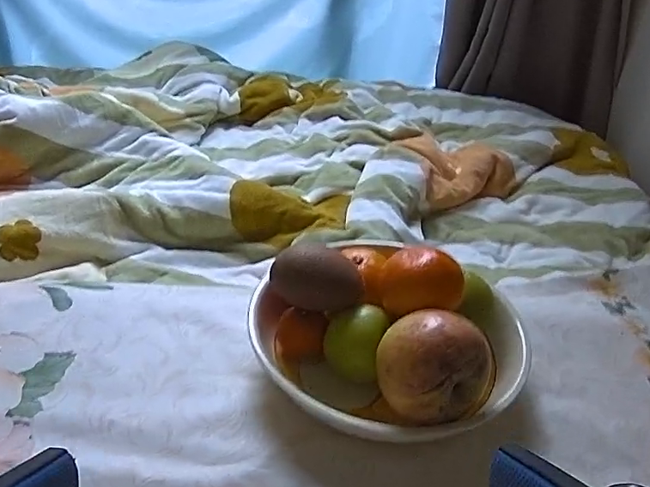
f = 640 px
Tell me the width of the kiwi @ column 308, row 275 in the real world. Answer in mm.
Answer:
59 millimeters
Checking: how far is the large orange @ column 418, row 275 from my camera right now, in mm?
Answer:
403 millimeters
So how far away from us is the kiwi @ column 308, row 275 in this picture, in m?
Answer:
0.405 meters
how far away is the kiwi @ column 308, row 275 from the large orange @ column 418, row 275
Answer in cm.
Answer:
7.0 centimeters
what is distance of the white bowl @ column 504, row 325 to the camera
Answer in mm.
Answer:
445 millimeters
